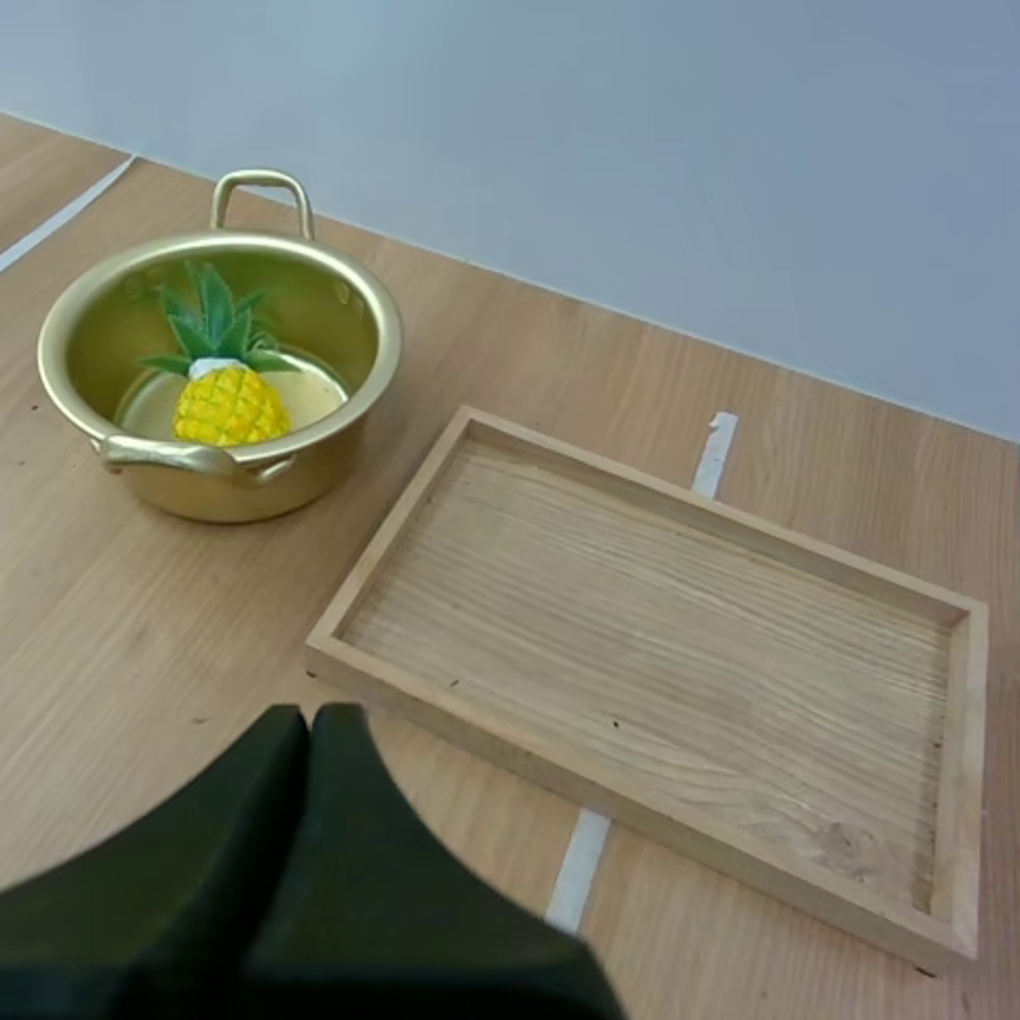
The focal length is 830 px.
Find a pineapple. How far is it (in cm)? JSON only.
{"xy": [228, 404], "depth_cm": 36.8}
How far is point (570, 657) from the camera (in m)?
0.35
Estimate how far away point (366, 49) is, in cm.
46.6
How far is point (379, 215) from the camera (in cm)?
54.5
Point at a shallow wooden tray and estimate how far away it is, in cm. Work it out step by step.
Position in the image: (725, 681)
Opposite edges: (388, 516), (981, 799)
Apparent size = sqrt((981 - 388)**2 + (799 - 516)**2) = 657 px
Real size ~ 25.8 cm
Depth = focal length * real size / apparent size = 830 * 25.8 / 657 = 32.6 cm
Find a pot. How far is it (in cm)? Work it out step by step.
Position in the image: (328, 309)
Opposite edges: (137, 246), (331, 483)
Apparent size = sqrt((331 - 137)**2 + (483 - 246)**2) = 306 px
Real size ~ 15.8 cm
Depth = focal length * real size / apparent size = 830 * 15.8 / 306 = 42.9 cm
